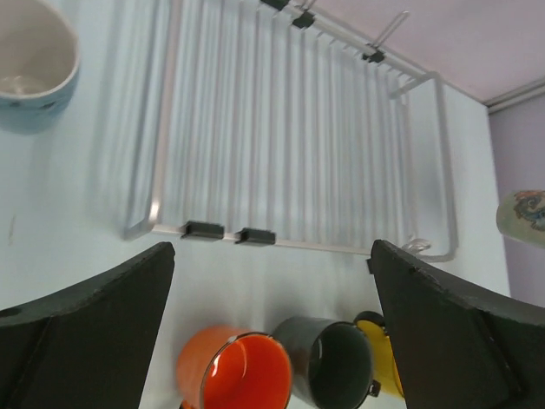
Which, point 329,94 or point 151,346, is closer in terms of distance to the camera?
point 151,346

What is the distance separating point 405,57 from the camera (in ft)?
2.187

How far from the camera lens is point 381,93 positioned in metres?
0.593

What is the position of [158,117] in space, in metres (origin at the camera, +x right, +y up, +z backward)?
(-0.125, 0.095, -0.371)

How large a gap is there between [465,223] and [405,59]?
34.4cm

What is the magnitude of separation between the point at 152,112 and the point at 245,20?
0.199m

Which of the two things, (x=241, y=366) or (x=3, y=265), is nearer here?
(x=3, y=265)

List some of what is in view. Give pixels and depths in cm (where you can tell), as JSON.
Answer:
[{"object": "cream cup", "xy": [525, 219], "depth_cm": 47.0}, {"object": "rack", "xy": [161, 171]}, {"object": "blue cup", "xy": [30, 68], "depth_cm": 30.8}]

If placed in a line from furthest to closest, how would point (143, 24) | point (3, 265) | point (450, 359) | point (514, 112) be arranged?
point (514, 112) > point (143, 24) > point (3, 265) > point (450, 359)

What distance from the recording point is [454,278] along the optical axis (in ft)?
0.324

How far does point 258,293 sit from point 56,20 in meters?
0.313

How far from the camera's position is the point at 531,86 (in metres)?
0.747

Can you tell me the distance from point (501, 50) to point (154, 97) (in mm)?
657

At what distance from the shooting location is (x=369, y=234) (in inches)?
20.13

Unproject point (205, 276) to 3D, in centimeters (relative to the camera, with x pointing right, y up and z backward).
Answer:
(-7.3, -7.8, -36.7)

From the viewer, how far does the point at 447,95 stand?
71.7cm

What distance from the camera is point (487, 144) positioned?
2.535ft

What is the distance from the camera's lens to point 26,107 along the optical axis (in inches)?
9.12
